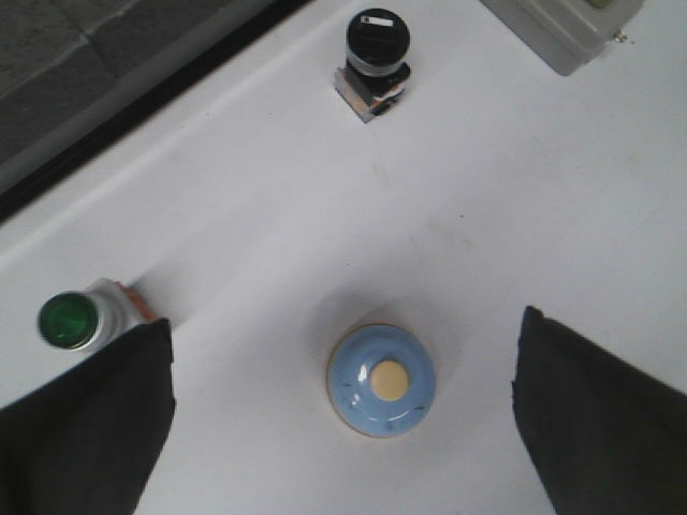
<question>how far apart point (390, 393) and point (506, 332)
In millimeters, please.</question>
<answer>93 mm</answer>
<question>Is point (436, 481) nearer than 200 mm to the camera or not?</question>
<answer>no</answer>
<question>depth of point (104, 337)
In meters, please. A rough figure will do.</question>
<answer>0.23 m</answer>
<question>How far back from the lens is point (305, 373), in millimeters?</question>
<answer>301 mm</answer>
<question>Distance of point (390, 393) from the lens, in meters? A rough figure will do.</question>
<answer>0.26 m</answer>
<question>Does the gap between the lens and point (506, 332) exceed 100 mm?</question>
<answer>yes</answer>
